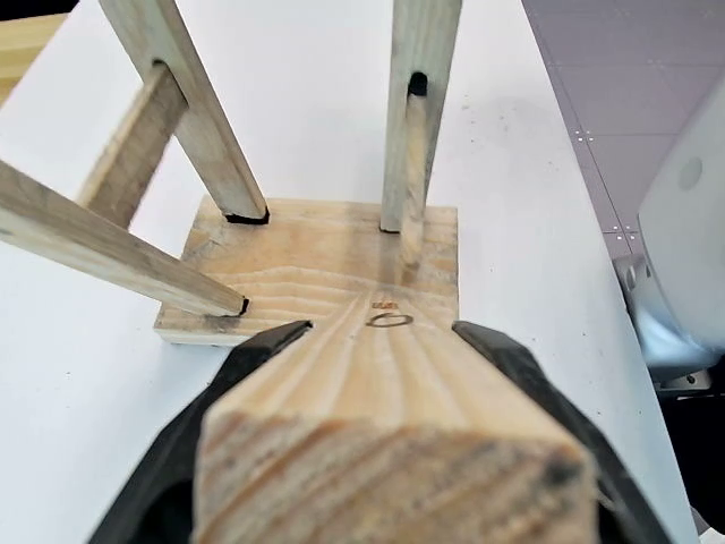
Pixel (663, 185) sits 9.9 inches from the camera.
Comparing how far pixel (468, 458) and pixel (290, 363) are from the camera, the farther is pixel (290, 363).
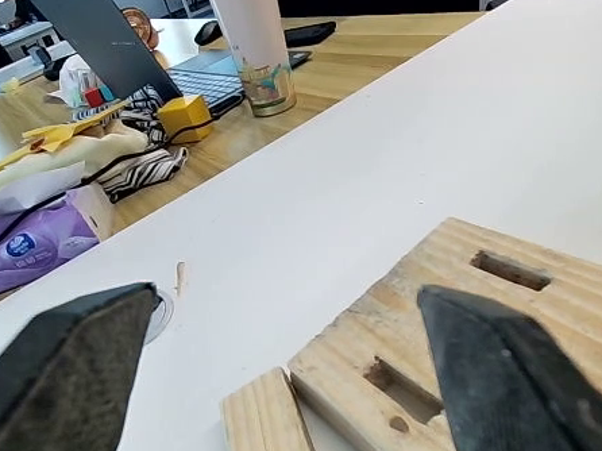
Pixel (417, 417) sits 6.4 inches from the camera.
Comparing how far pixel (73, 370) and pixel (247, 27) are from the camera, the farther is pixel (247, 27).
